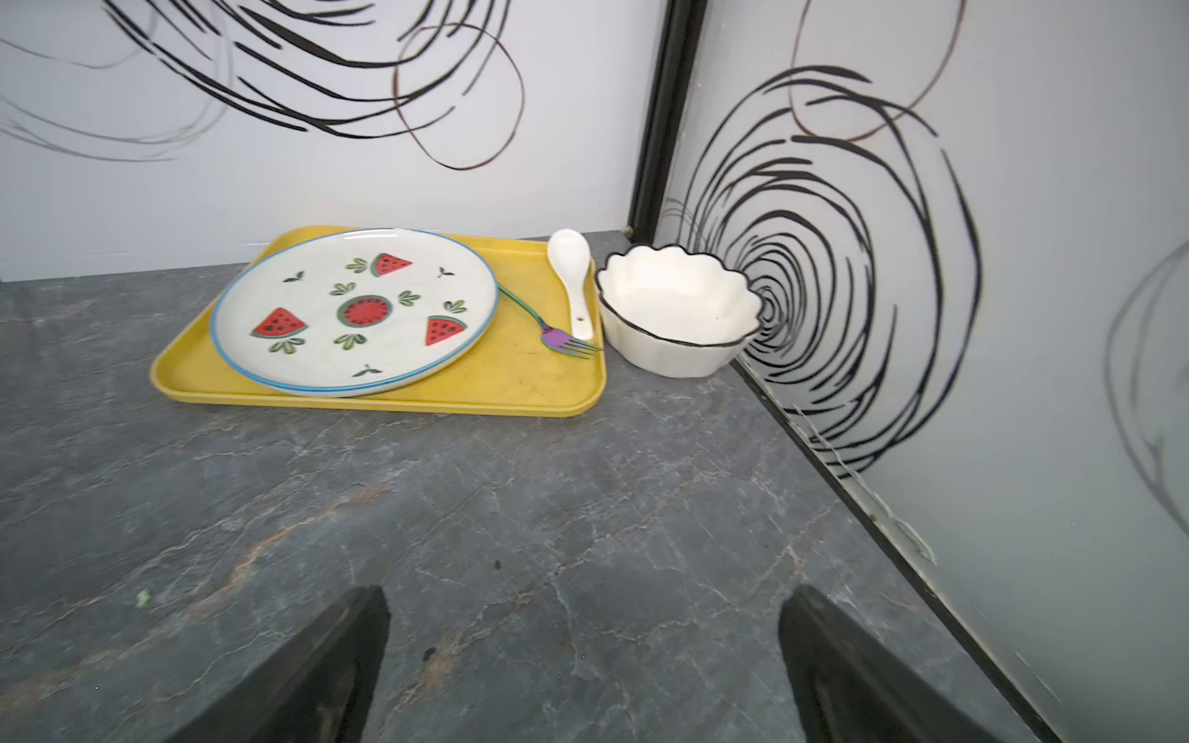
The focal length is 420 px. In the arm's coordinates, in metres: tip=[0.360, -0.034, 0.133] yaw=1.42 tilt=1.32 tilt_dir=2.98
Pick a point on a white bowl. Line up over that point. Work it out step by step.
White bowl: at (675, 346)
Where the gripper would land: (566, 734)
Error right in the image ≈ 0.069 m
Error up in the image ≈ 0.199 m
Image right, in the arm's axes = (cos(yaw), sin(yaw)) = (cos(1.42), sin(1.42)) = (0.150, 0.989)
Image up, in the arm's axes = (-sin(yaw), cos(yaw)) = (-0.989, 0.150)
Move = error right · image right + error up · image up = 0.069 · (0.150, 0.989) + 0.199 · (-0.989, 0.150) = (-0.186, 0.098) m
New position = tip + move = (0.360, -0.034) + (-0.186, 0.098) = (0.174, 0.064) m
Distance to move = √((-0.186)² + 0.098²) = 0.210 m
Lined up before the move (within 0.02 m)? 0.210 ≥ 0.02, so no
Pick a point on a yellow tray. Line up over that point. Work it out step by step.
Yellow tray: at (516, 379)
Where the gripper would land: (566, 734)
Error right in the image ≈ -0.045 m
Error up in the image ≈ 0.191 m
Image right, in the arm's axes = (cos(yaw), sin(yaw)) = (cos(1.42), sin(1.42)) = (0.150, 0.989)
Image up, in the arm's axes = (-sin(yaw), cos(yaw)) = (-0.989, 0.150)
Move = error right · image right + error up · image up = -0.045 · (0.150, 0.989) + 0.191 · (-0.989, 0.150) = (-0.196, -0.016) m
New position = tip + move = (0.360, -0.034) + (-0.196, -0.016) = (0.164, -0.050) m
Distance to move = √((-0.196)² + (-0.016)²) = 0.197 m
Lined up before the move (within 0.02 m)? 0.197 ≥ 0.02, so no
